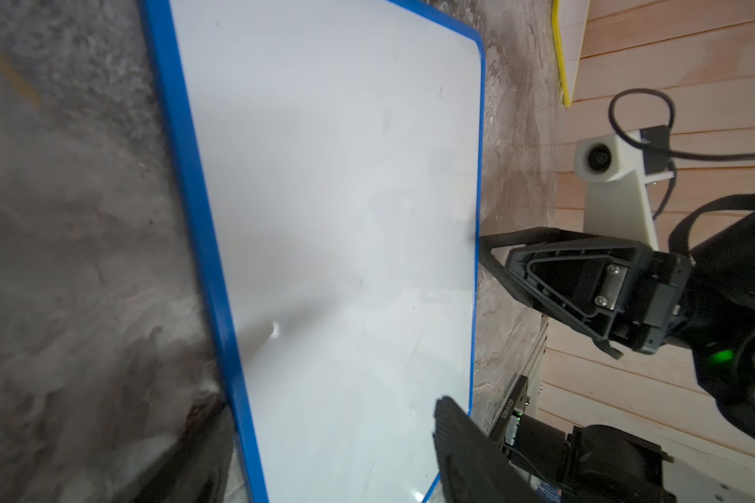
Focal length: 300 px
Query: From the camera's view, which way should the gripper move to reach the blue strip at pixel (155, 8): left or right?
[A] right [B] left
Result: B
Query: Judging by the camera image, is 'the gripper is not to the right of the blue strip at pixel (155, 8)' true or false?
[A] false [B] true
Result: A
